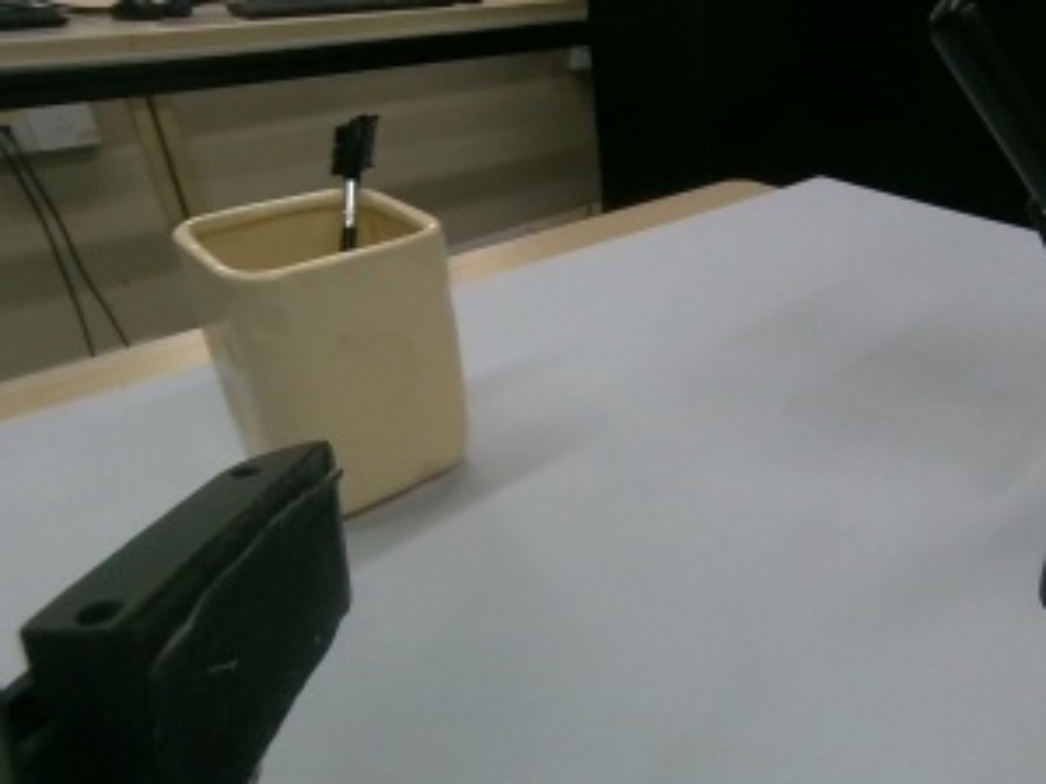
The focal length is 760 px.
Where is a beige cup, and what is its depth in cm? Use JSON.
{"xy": [327, 320], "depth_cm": 26.1}
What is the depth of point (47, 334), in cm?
125.0
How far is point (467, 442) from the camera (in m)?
0.35
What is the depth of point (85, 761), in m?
0.06
